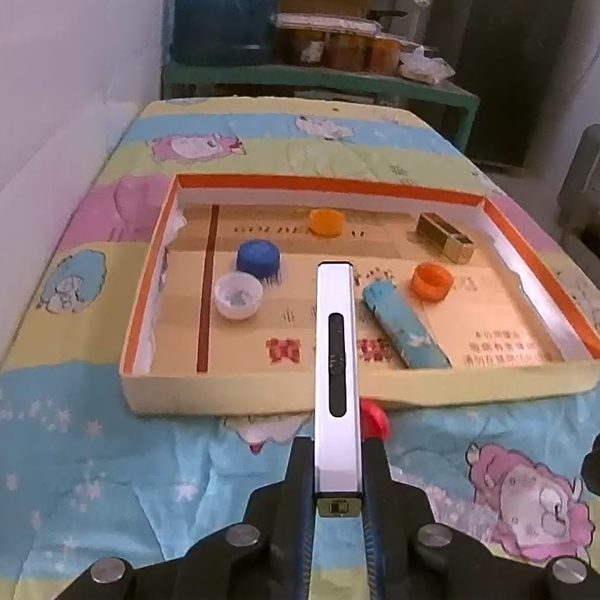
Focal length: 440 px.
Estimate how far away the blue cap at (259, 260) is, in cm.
29.7
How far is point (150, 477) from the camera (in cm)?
18.4
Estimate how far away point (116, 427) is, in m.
0.199
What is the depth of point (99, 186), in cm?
38.1
